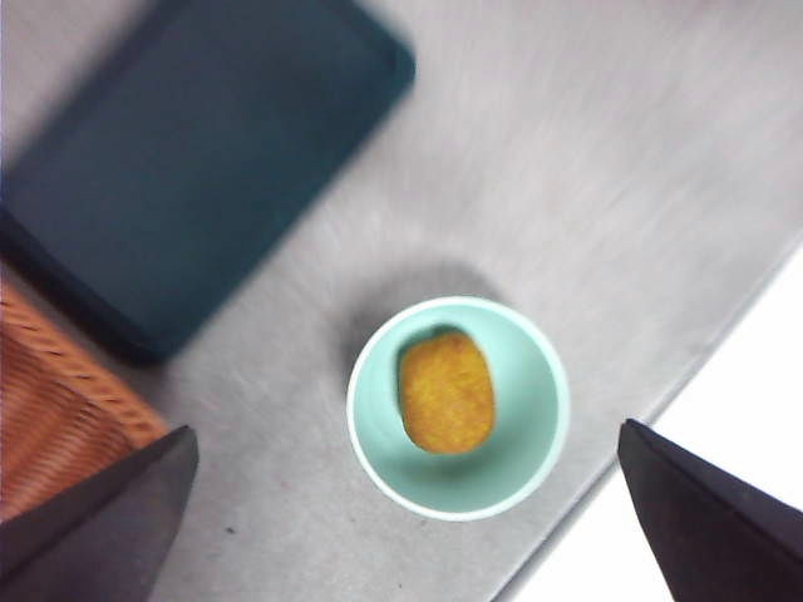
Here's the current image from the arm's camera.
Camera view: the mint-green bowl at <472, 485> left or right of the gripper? Right
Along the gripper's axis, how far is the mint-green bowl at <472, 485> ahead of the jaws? Around 167 millimetres
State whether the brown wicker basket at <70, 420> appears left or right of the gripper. Left
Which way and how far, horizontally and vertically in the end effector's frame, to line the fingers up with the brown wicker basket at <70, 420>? 212 millimetres to the left, 123 millimetres down
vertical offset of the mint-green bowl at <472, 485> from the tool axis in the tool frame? 144 millimetres down
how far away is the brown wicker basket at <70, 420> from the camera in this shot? Around 356 millimetres
